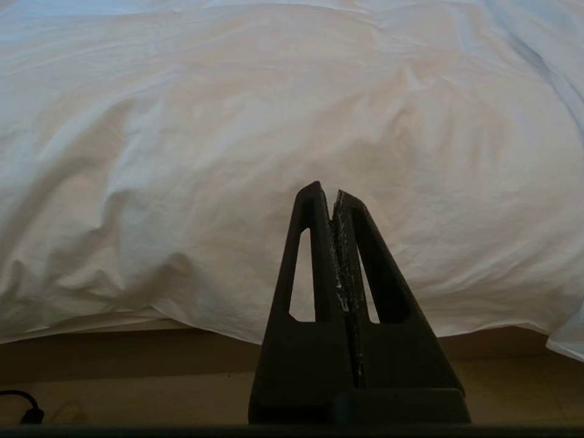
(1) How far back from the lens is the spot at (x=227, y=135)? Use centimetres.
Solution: 37.5 centimetres
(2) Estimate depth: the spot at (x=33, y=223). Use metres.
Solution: 0.387 metres
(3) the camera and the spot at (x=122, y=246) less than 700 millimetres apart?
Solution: yes
